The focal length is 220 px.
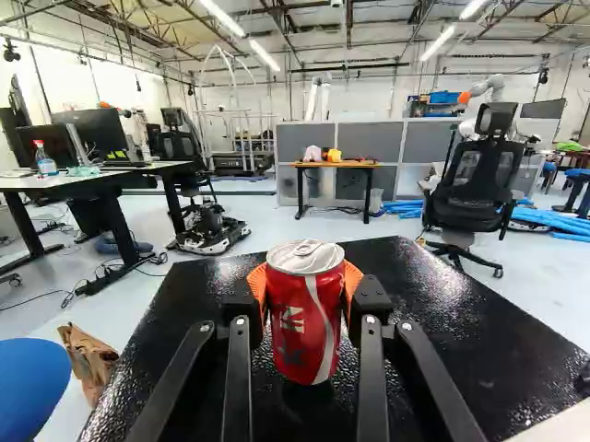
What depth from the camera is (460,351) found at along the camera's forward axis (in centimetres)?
22.4

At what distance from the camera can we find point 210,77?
678.8 cm

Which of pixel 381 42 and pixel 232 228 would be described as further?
pixel 381 42

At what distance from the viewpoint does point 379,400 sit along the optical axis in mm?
88

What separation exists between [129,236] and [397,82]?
8.009m

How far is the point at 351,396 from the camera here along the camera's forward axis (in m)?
0.186

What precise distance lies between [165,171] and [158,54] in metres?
8.048

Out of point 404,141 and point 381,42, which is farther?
point 381,42

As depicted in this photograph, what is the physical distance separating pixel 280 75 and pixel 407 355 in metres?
8.033

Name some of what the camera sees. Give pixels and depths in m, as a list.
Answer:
- brown paper bag [88, 359]: 0.787 m
- red can [300, 326]: 0.153 m

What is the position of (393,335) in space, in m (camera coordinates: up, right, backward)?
(-0.058, 0.049, -0.122)

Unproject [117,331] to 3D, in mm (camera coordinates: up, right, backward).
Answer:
(-575, -1078, -1252)

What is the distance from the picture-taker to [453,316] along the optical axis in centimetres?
26.8

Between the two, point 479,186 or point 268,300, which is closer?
point 268,300

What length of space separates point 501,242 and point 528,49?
25.929 ft

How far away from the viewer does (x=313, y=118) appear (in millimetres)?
3307

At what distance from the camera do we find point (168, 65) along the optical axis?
22.665 ft

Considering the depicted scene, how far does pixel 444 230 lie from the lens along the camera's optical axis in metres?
1.849
